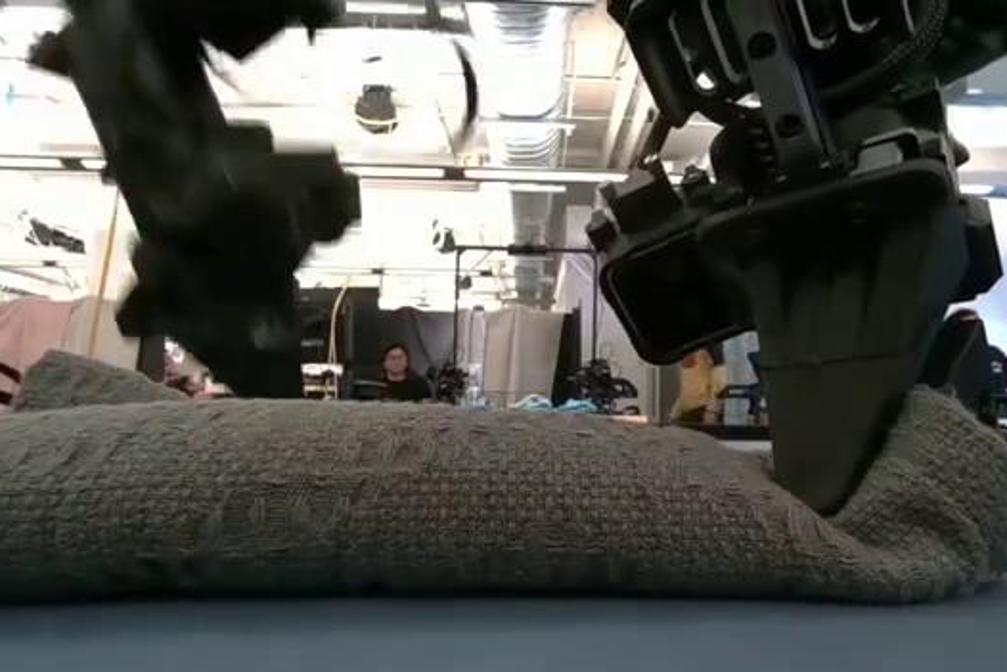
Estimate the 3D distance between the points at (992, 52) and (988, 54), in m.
0.001
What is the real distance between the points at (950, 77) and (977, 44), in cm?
2.3
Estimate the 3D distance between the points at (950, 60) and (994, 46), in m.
0.01
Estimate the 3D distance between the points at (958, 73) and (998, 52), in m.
0.02
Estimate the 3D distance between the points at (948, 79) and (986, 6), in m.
0.04
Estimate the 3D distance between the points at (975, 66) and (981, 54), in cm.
1.1
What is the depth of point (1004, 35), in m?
0.23
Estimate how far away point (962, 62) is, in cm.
25.0
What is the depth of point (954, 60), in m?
0.25
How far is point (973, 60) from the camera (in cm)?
24.8
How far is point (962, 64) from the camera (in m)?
0.25
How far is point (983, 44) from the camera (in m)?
0.24
